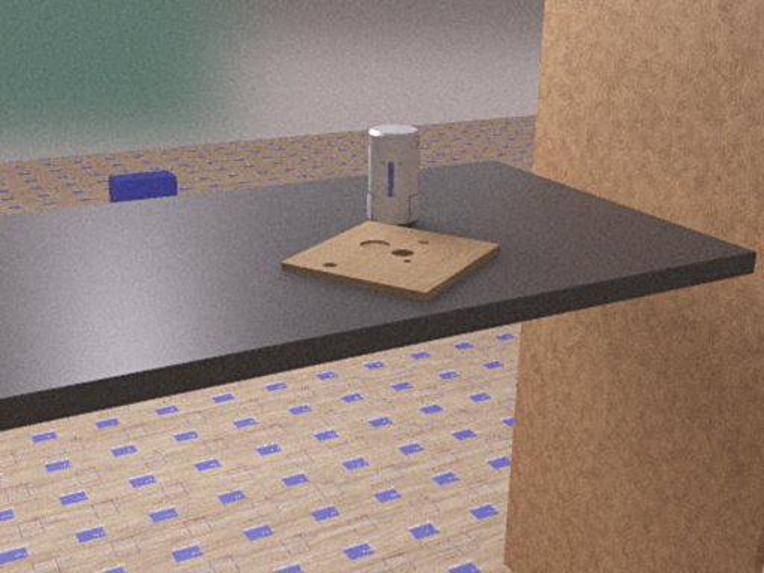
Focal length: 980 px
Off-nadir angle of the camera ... 70 degrees
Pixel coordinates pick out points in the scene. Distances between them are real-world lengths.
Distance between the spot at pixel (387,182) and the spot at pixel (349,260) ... 177 mm
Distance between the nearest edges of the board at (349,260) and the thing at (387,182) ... 14 mm
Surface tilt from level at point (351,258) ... 0 degrees
